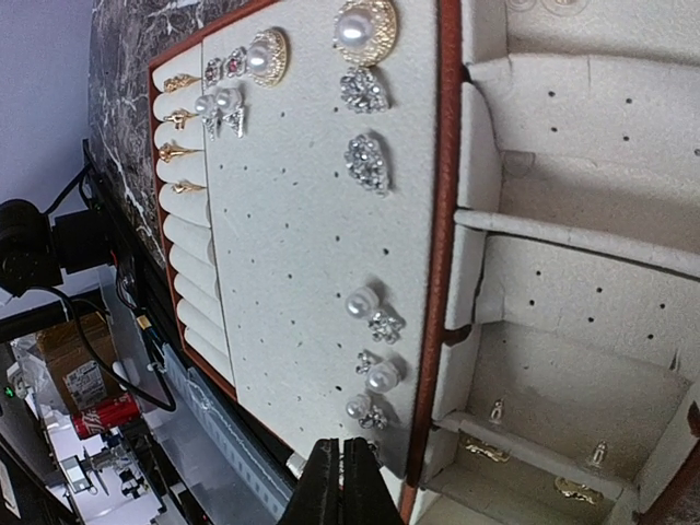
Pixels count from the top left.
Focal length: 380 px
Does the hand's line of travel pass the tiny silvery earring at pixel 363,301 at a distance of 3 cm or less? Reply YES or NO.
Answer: NO
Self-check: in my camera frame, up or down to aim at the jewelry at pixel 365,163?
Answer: up
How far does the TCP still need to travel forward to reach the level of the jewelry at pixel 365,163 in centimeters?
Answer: 0.8 cm
